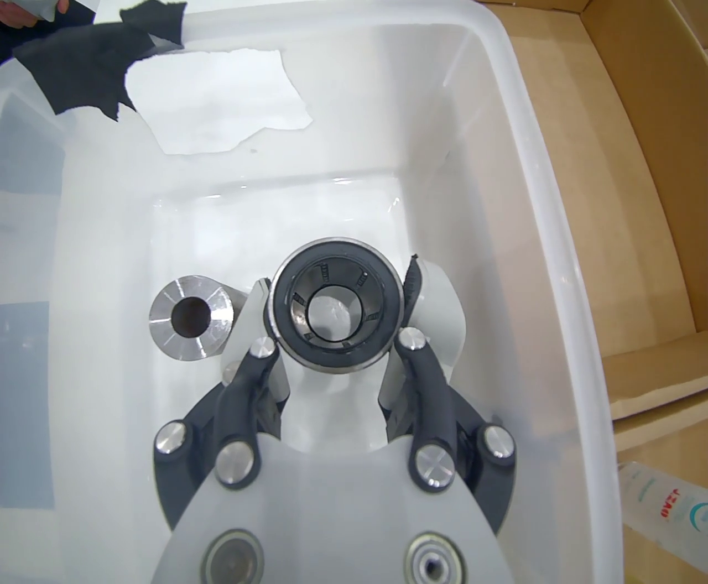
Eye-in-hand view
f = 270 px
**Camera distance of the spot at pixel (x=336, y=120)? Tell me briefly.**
The estimated depth of the spot at pixel (x=336, y=120) from the camera is 13.5cm.

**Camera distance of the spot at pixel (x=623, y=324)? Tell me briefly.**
The estimated depth of the spot at pixel (x=623, y=324) from the camera is 16.7cm.

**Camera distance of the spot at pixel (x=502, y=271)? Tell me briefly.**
The estimated depth of the spot at pixel (x=502, y=271) from the camera is 9.6cm.

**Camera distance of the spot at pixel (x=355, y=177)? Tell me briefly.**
The estimated depth of the spot at pixel (x=355, y=177) from the camera is 18.0cm.

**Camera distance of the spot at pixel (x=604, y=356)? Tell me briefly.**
The estimated depth of the spot at pixel (x=604, y=356) from the camera is 16.3cm.

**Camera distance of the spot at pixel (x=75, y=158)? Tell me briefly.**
The estimated depth of the spot at pixel (x=75, y=158) from the camera is 12.0cm.

